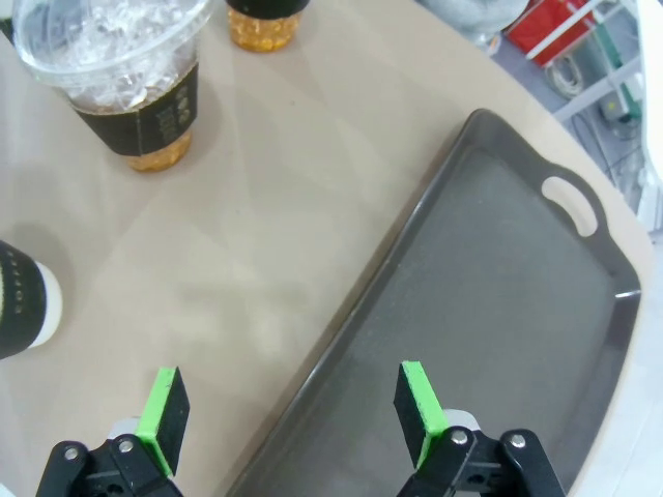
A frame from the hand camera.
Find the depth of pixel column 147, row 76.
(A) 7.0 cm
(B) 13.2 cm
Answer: B
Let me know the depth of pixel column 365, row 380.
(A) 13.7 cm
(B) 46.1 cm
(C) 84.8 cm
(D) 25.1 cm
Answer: D
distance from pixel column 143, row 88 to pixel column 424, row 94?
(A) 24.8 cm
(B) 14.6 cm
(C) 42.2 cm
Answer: A
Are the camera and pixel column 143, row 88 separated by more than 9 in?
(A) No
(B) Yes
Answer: A
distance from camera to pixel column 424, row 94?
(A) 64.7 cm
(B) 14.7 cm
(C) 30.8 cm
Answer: C
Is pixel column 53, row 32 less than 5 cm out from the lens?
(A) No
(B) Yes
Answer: A
